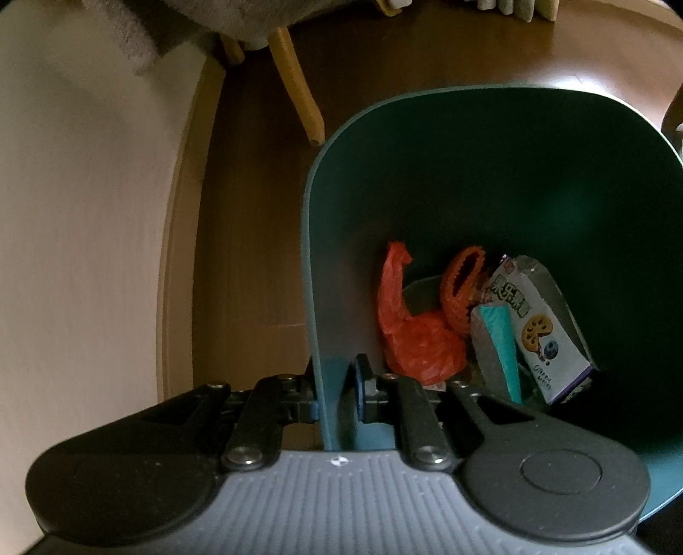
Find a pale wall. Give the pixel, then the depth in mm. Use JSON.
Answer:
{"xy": [77, 214], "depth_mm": 303}

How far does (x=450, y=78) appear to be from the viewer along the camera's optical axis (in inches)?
16.99

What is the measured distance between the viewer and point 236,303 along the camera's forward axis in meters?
0.439

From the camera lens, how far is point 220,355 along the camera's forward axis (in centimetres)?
43.1

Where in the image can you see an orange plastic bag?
(414, 337)

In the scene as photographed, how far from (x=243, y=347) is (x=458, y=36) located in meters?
0.671

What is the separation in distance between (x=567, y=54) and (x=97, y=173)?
838 mm

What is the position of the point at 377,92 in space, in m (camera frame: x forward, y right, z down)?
(0.461, 0.066, -0.308)

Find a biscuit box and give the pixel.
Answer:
(542,325)

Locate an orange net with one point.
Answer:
[463, 290]

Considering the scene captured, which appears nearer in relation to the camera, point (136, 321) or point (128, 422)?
point (128, 422)

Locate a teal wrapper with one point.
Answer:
(500, 342)

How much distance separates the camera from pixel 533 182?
0.579 ft

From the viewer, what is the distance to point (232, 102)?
0.562 meters

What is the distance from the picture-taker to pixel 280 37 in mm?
343

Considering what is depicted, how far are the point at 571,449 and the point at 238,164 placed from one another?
0.558 meters

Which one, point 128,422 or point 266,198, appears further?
point 266,198

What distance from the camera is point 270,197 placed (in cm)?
46.6

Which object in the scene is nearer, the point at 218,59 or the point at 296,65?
the point at 296,65

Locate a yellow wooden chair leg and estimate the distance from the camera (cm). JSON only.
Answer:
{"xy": [297, 86], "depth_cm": 40.0}

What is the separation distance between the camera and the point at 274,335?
412 mm

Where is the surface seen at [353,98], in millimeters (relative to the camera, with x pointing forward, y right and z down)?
(471, 26, -298)

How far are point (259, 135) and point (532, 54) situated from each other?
0.538m
